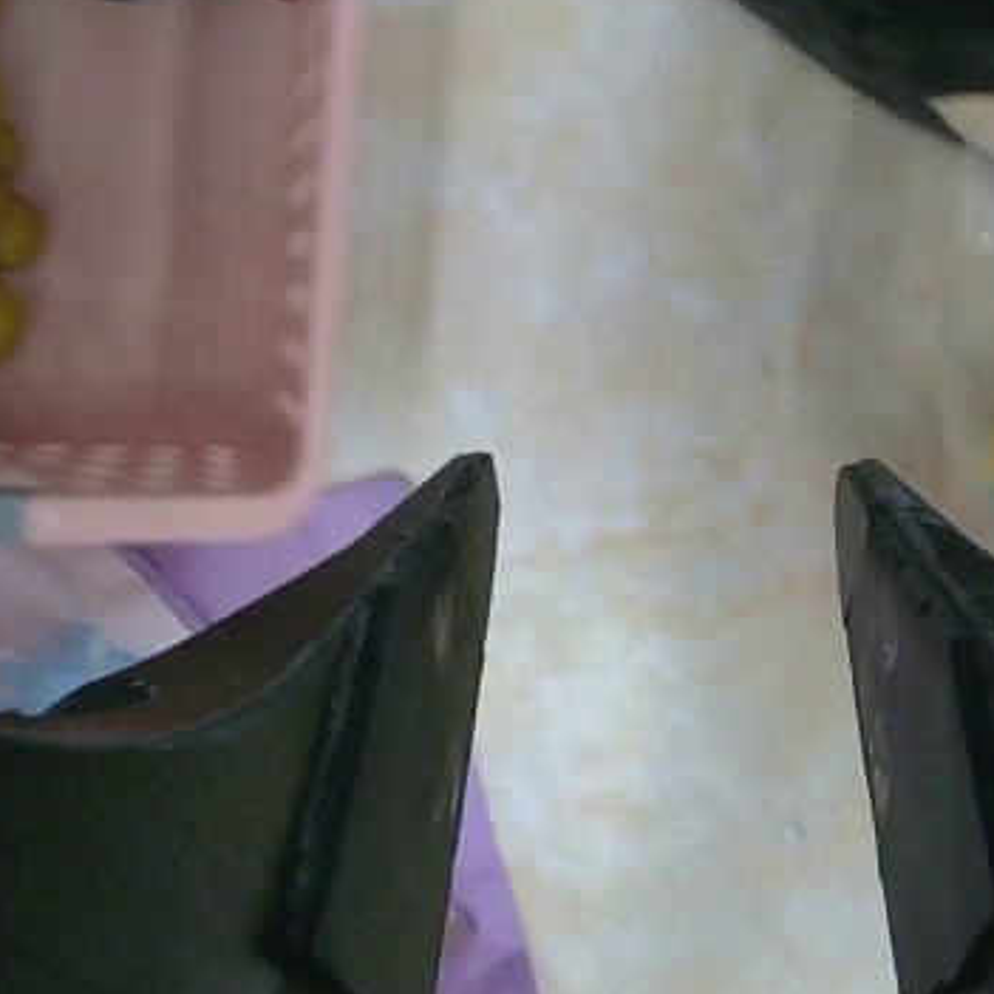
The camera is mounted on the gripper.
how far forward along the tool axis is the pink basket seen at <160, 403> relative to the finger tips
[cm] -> ~11.6 centimeters
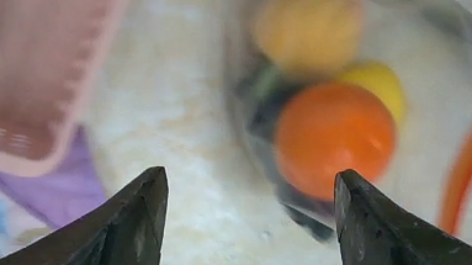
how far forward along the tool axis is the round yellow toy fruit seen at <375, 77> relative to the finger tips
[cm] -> ~18.3 centimeters
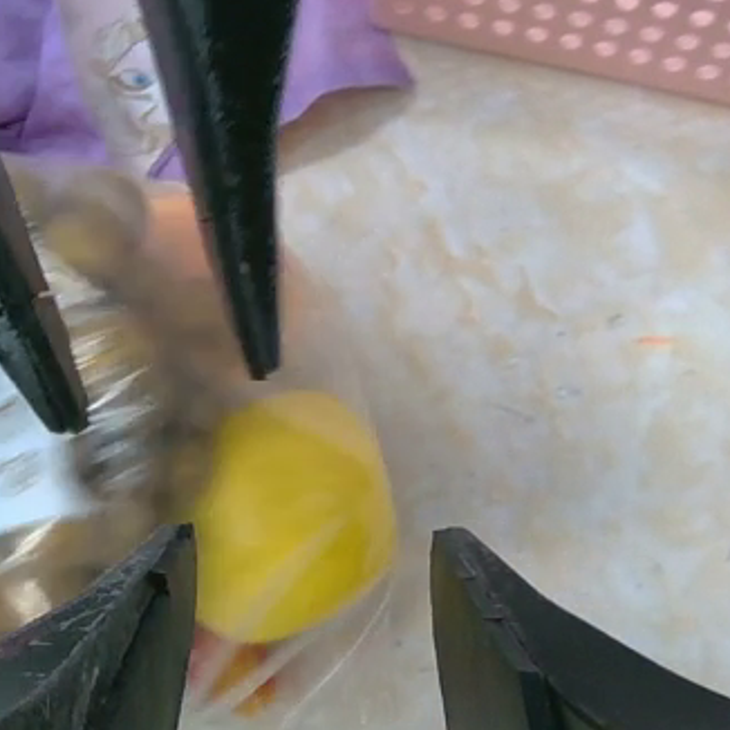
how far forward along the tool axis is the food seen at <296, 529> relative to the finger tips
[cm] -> ~5.0 centimeters
